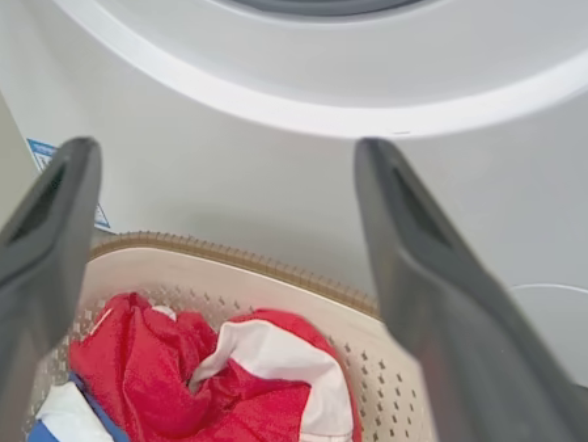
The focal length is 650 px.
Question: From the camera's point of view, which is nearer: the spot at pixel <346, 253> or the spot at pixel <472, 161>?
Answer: The spot at pixel <472, 161>

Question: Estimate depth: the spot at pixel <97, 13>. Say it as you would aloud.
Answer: Forty-six centimetres

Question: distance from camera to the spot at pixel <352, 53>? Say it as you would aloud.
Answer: Forty centimetres

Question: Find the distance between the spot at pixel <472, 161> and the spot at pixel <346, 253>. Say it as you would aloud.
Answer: Fifteen centimetres

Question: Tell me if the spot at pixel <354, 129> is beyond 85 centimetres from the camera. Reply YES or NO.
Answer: NO

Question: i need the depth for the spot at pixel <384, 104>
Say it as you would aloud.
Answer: Forty-two centimetres

